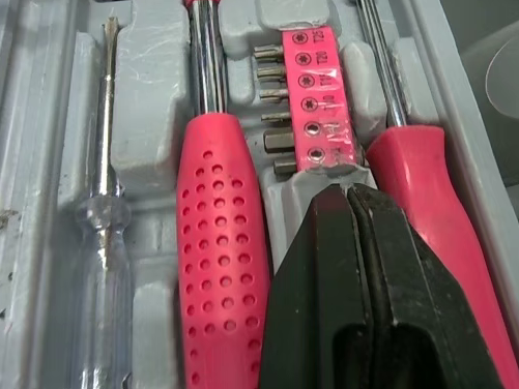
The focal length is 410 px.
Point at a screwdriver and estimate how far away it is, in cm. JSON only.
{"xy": [406, 158], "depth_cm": 10.4}
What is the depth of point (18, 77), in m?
0.108
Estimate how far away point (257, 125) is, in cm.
11.9
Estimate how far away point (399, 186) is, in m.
0.102
